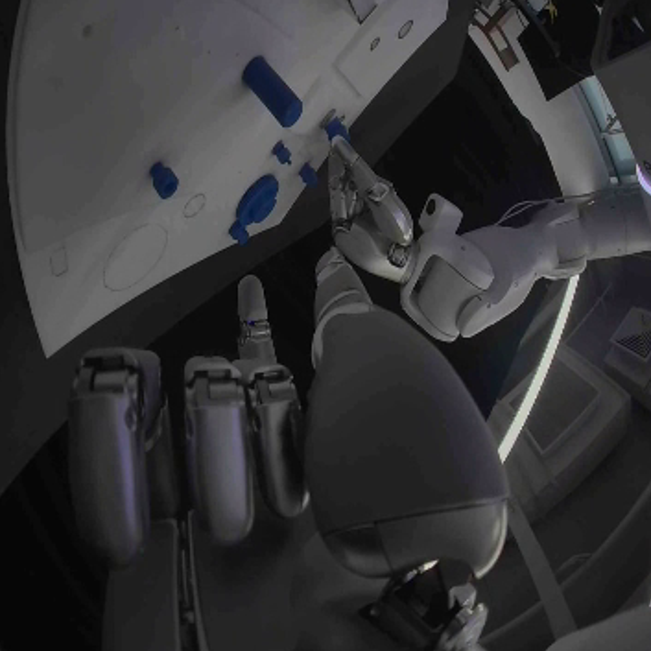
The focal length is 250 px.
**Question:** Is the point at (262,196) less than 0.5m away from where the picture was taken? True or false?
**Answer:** True.

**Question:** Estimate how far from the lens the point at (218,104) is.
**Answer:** Approximately 11.3cm.

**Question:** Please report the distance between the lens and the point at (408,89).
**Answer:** Roughly 37.7cm.

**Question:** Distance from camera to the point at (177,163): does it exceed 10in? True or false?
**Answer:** False.

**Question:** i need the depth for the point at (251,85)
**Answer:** Roughly 11.2cm from the viewpoint.

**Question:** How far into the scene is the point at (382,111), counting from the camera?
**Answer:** Looks like 38.4cm.

